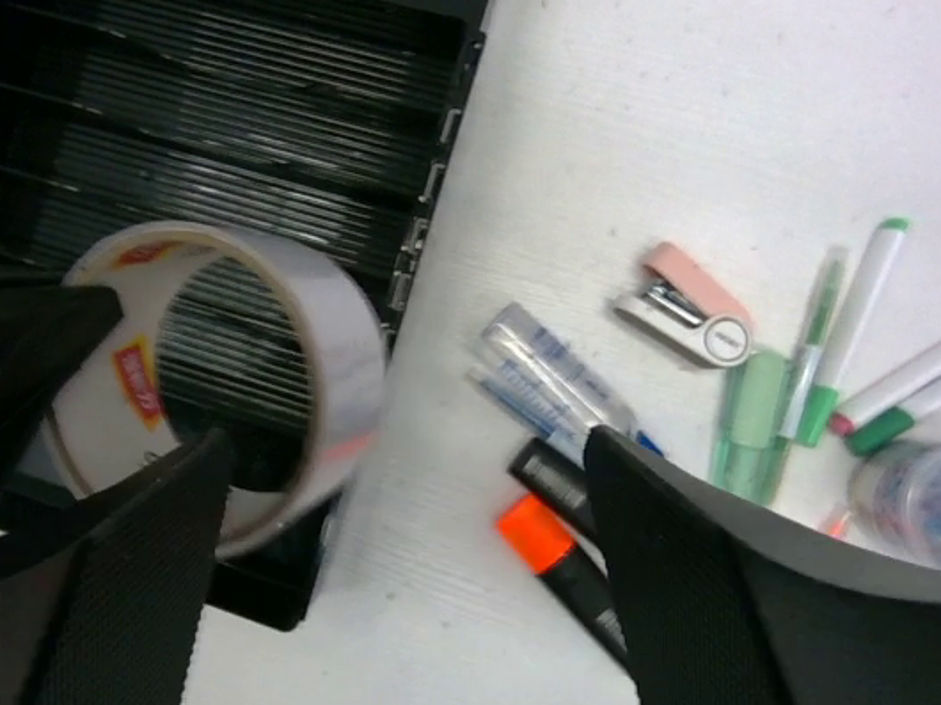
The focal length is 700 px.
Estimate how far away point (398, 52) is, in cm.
36.6
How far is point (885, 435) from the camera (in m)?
0.338
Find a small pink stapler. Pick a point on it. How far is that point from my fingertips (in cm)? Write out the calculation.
Where the fingertips would meet: pixel (407, 431), depth ~ 14.9 cm
Small pink stapler: pixel (686, 308), depth ~ 33.9 cm
Ahead = object depth - fingertip depth = 33.9 - 14.9 = 19.0 cm
Right of the fingertips ~ 13.4 cm
Down from the fingertips ~ -3.7 cm
Straight-line distance = sqrt(ahead**2 + right**2 + down**2) = sqrt(19.0**2 + 13.4**2 + (-3.7)**2) = 23.5 cm
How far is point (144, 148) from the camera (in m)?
0.383
